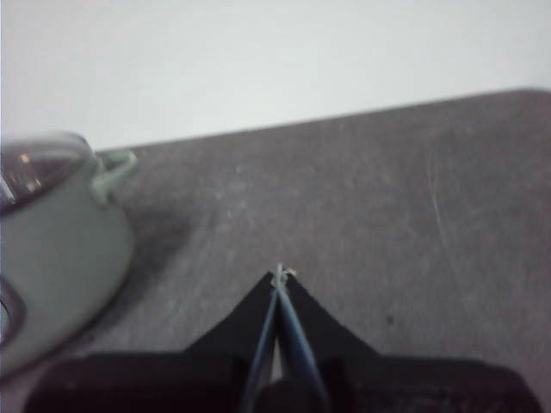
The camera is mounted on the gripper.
### Looking at this photo, what's the depth of the surface at (219,97) in mm?
733 mm

### Does the surface at (40,47) lie farther from the camera than the surface at (401,278)? (yes/no)
Yes

### Work out how far the surface at (121,126) is from the camera's viewpoint. (in mm)
773 mm

### Calculate the distance from the surface at (121,126) to the surface at (401,278). (in mm)
645 mm

### camera to the surface at (399,46) distance pls
(in mm)
671 mm

### Estimate the camera's range to the surface at (195,143). (in mm)
741 mm

### What distance separates the surface at (195,143) from the surface at (242,376) in mm?
709 mm

